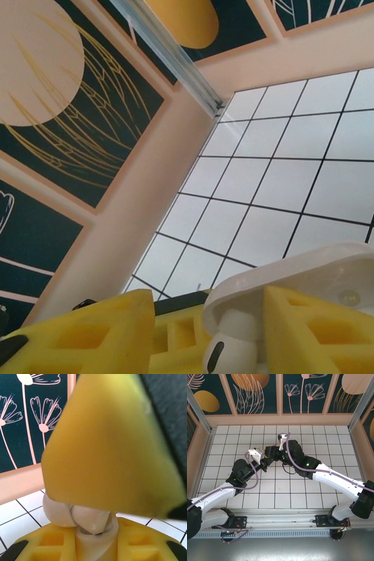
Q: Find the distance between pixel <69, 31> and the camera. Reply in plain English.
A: Maybe 60.3 cm.
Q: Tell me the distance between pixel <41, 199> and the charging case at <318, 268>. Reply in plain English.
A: About 59.7 cm, straight-line.
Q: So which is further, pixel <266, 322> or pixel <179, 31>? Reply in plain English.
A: Probably pixel <179, 31>.
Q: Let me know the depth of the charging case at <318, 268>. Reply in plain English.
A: It's roughly 8.5 cm from the lens.
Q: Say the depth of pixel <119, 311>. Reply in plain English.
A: 7.5 cm or so.
